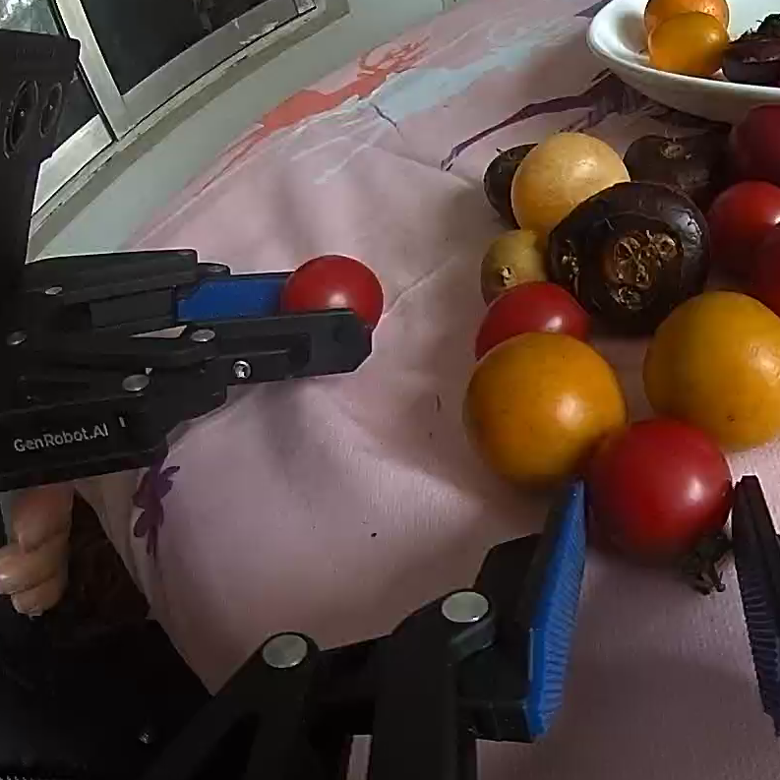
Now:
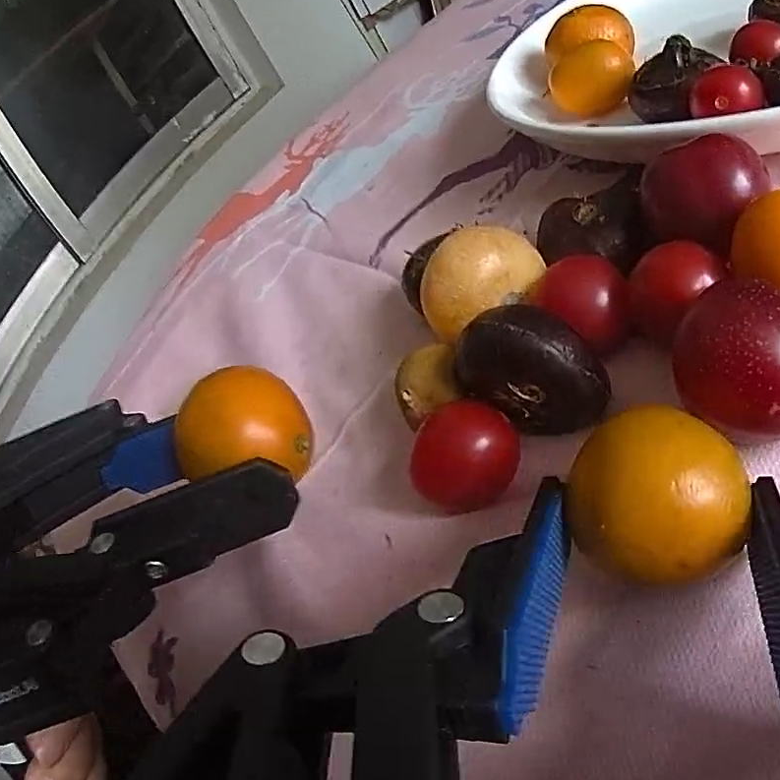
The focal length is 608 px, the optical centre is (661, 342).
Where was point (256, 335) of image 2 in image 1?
[312, 212]
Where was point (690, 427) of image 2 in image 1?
[763, 311]
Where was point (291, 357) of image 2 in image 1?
[349, 234]
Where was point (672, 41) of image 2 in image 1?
[770, 19]
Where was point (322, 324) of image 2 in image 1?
[384, 211]
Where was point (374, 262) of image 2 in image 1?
[445, 166]
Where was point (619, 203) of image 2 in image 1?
[704, 148]
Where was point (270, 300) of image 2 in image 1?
[331, 185]
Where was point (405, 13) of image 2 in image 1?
out of view
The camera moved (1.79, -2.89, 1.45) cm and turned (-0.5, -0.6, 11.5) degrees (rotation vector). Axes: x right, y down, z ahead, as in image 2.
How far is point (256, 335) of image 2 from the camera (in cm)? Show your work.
Match in image 1: (312, 212)
Lens distortion: too large to triangulate
Depth by eye ≈ 26.2 cm
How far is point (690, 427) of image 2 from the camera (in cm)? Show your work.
Match in image 1: (763, 311)
Lens distortion: small
With the camera's turn undone = (763, 311) rotated by (0.5, 0.6, -11.5) degrees = (761, 285)
Parallax in y = 285 − 427 = -142 px
Pixels from centre = 285 − 342 = -57 px
Depth = (focal length × move down − pixels from centre × move ahead) ÷ parallax = (608 × (-2.89) − (-57) × 1.45) ÷ (-142) = (-1757.12 − (-82.65)) ÷ (-142) = -1674.47 ÷ (-142) = 11.8 cm
